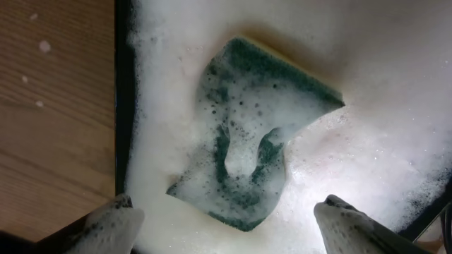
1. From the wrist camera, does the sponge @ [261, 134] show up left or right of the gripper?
right
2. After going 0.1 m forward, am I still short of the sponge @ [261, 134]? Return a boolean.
False
